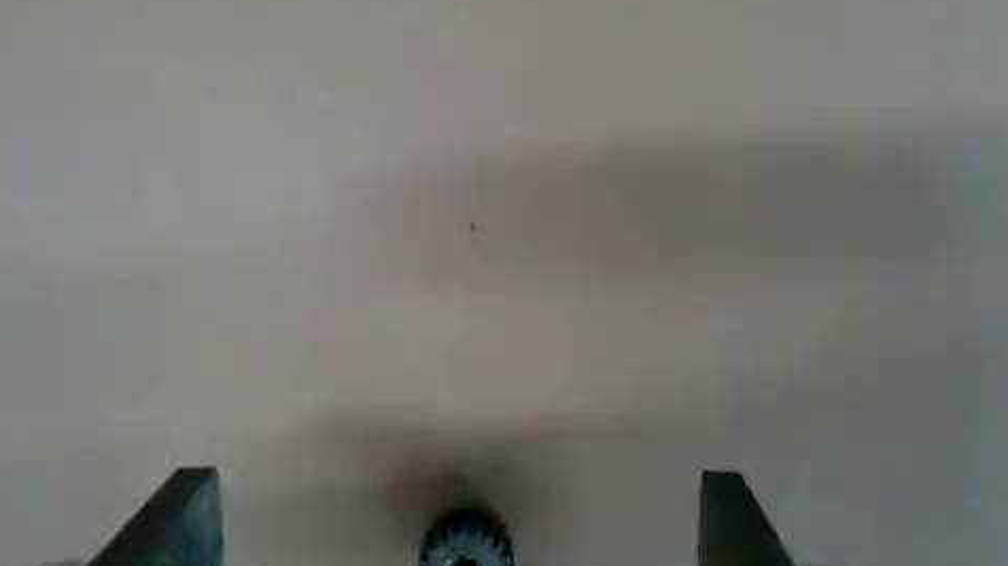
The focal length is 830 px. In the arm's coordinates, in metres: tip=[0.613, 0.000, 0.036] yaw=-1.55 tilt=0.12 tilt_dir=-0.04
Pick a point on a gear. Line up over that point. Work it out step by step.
Gear: at (463, 562)
Where the gripper would land: (475, 431)
Offset right in the image ≈ -0.003 m
Offset up in the image ≈ -0.028 m
Image right, in the arm's axes = (cos(yaw), sin(yaw)) = (cos(-1.55), sin(-1.55)) = (0.021, -1.000)
Image up, in the arm's axes = (-sin(yaw), cos(yaw)) = (1.000, 0.021)
Move = offset right · image right + offset up · image up = -0.003 · (0.021, -1.000) + (-0.028) · (1.000, 0.021) = (-0.028, 0.002) m
Target = tip + move = (0.613, 0.000) + (-0.028, 0.002) = (0.585, 0.002) m
Distance to move = √((-0.028)² + 0.002²) = 0.028 m
Lined up before moving (within 0.02 m)? 0.028 ≥ 0.02, so no
